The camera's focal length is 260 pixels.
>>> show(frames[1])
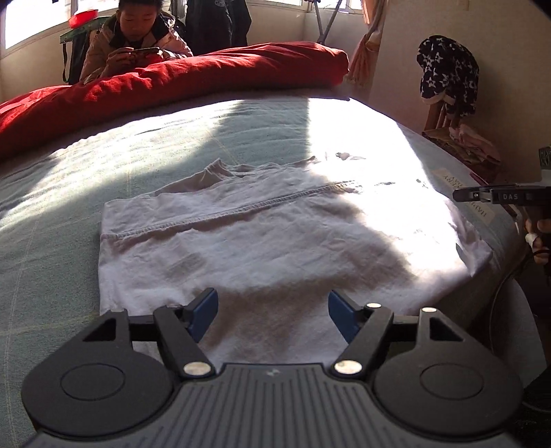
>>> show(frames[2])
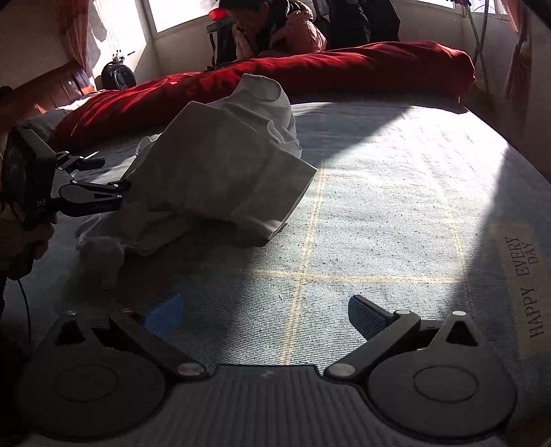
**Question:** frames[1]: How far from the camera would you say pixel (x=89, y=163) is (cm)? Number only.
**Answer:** 36.4

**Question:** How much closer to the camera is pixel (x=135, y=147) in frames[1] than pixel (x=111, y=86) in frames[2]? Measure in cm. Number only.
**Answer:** 97.9

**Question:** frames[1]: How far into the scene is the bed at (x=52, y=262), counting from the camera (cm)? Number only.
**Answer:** 20.5

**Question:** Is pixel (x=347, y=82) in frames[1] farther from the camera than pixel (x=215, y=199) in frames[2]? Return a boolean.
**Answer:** True

